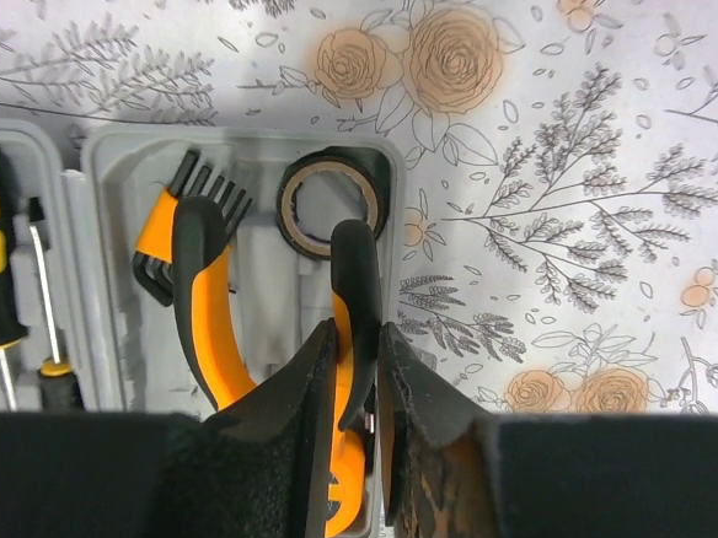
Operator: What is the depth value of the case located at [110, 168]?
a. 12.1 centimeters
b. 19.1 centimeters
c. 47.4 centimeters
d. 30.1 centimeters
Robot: b.
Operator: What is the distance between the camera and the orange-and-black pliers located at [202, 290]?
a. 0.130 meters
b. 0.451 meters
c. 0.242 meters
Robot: a.
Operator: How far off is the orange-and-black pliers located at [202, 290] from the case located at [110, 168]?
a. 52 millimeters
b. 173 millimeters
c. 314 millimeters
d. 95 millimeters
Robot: d.
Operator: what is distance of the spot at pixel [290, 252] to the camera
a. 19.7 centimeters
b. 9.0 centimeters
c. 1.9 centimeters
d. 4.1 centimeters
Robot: a.
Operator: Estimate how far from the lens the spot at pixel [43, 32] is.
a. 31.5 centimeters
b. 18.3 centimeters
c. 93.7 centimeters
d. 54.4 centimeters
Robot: b.
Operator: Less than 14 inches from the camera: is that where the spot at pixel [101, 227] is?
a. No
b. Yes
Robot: b.
